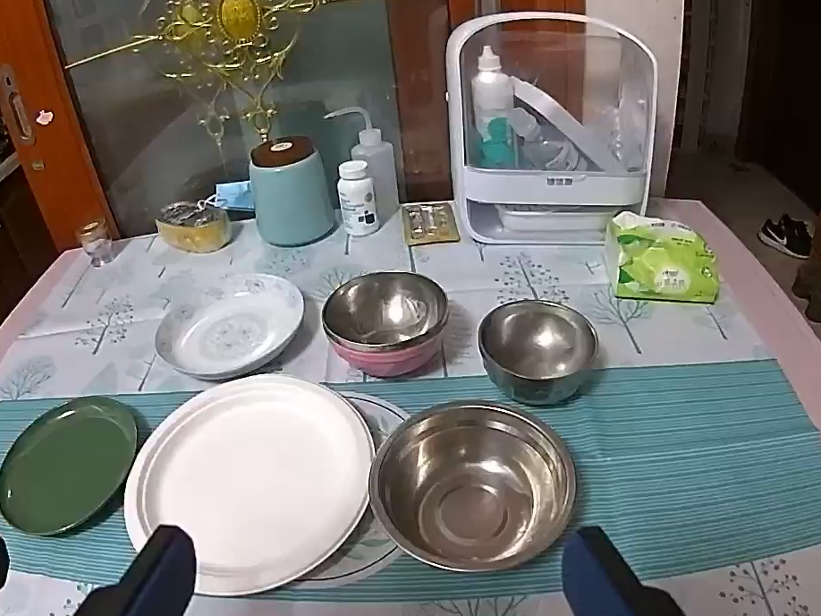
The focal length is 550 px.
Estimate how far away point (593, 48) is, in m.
0.61
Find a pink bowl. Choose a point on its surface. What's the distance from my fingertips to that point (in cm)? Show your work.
Where the fingertips would meet: at (383, 533), depth ≈ 12.9 cm
Pink bowl: at (386, 318), depth ≈ 55.0 cm
Ahead = object depth − fingertip depth = 55.0 − 12.9 = 42.1 cm
Right of the fingertips ≈ 0.7 cm
Down from the fingertips ≈ -10.2 cm
Distance = √(ahead² + right² + down²) = √(42.1² + 0.7² + (-10.2)²) = 43.3 cm
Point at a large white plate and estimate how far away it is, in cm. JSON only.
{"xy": [252, 483], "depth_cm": 46.6}
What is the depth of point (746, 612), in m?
0.32
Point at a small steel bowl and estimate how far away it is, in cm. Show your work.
Pixel: (538, 340)
Edge pixels: (479, 353), (598, 353)
Apparent size = 598 − 479 = 119 px
Real size ≈ 10.9 cm
Depth = focal length × real size ÷ apparent size = 550 × 10.9 ÷ 119 = 50.4 cm
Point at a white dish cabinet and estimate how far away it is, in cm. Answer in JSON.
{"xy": [552, 125], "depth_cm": 56.2}
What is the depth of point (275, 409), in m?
0.53
